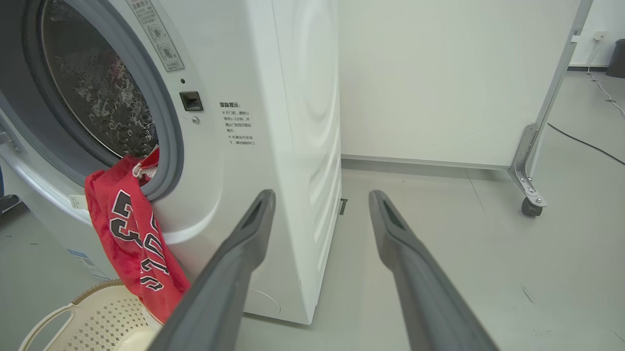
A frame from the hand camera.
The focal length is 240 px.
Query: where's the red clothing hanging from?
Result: the round opening of the white washing machine
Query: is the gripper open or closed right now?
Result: the gripper is open, with a wide gap between its fingers.
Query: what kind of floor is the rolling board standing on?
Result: a smooth, light grey floor
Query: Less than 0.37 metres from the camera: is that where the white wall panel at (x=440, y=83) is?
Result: No
